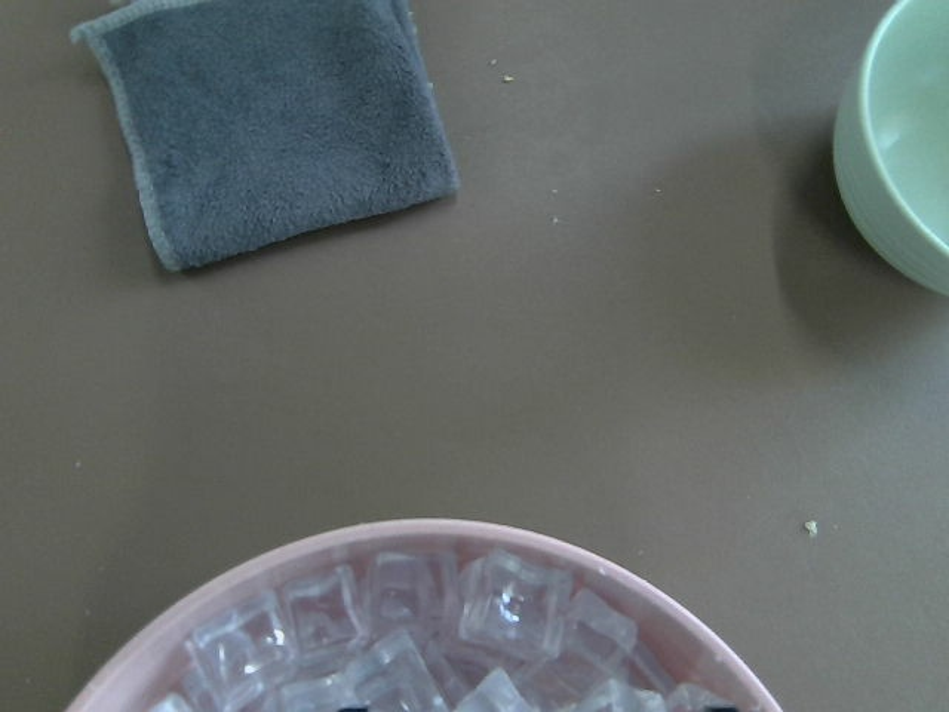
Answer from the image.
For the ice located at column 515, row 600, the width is 0.030 m.
